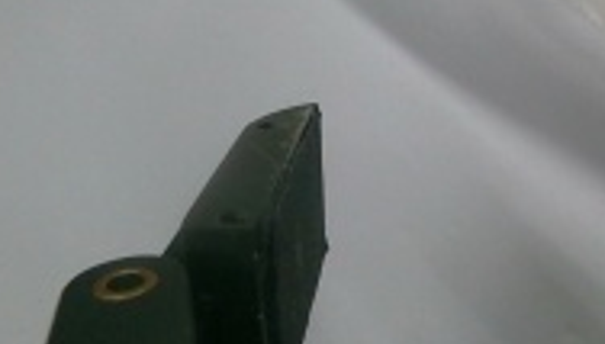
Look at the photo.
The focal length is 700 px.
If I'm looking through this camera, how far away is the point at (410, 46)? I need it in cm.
16.7 cm
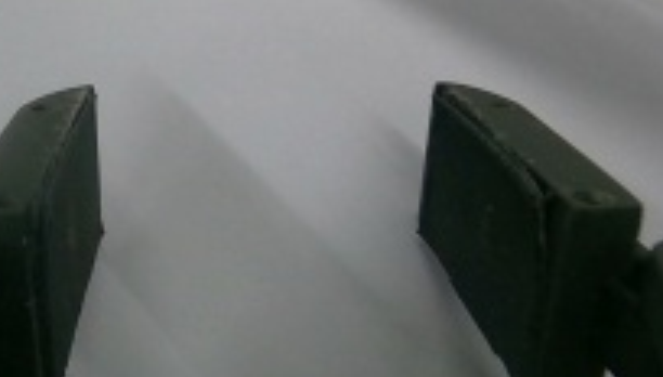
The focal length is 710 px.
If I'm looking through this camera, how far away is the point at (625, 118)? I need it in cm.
12.0 cm
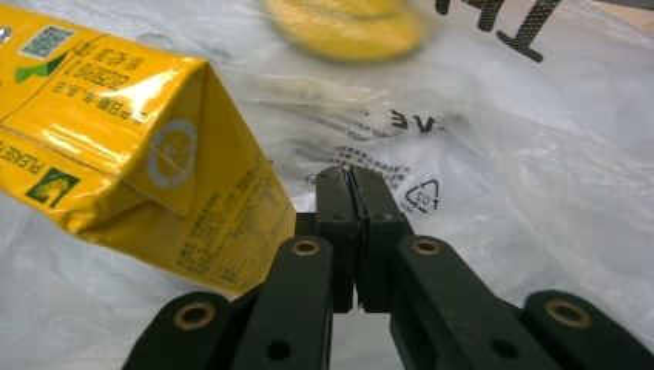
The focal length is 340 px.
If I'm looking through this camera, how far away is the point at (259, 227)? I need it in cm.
11.2 cm
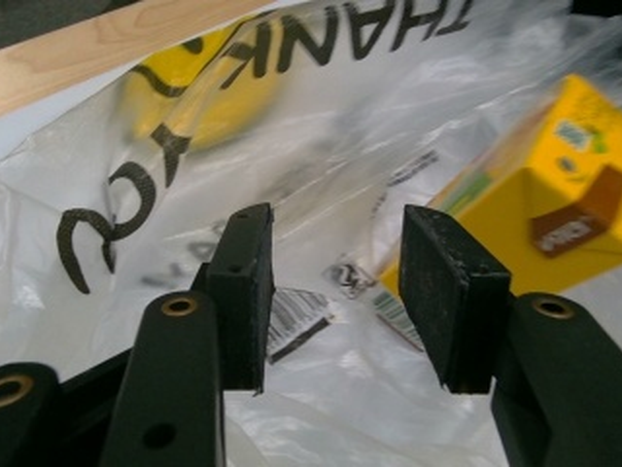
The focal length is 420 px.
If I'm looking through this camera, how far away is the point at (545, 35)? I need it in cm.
22.3 cm
